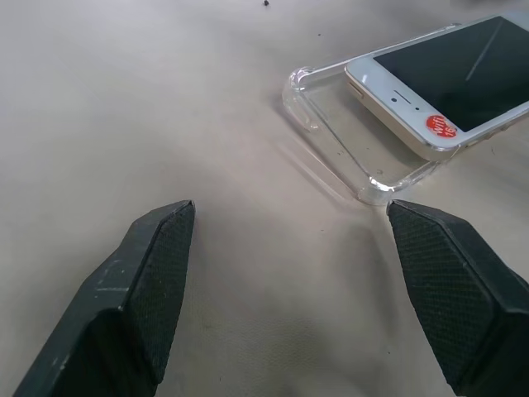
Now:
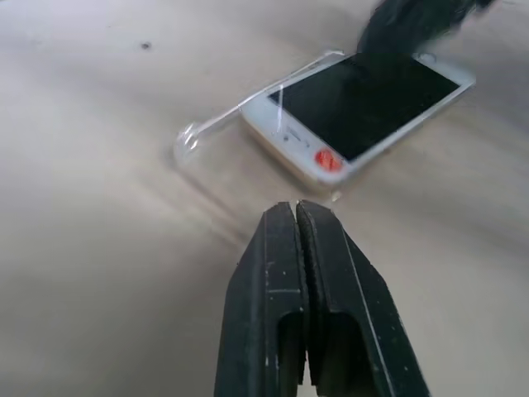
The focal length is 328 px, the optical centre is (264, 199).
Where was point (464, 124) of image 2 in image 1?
out of view
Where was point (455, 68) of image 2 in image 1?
out of view
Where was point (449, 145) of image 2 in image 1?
out of view
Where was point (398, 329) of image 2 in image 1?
on the gripper
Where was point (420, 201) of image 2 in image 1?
out of view
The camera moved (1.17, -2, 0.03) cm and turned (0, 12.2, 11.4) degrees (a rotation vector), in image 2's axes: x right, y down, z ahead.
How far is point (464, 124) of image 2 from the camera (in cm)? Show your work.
Match in image 1: out of view, so can't triangulate
Depth ≈ 16.9 cm
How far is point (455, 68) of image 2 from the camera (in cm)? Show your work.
Match in image 1: out of view, so can't triangulate
Depth ≈ 18.4 cm
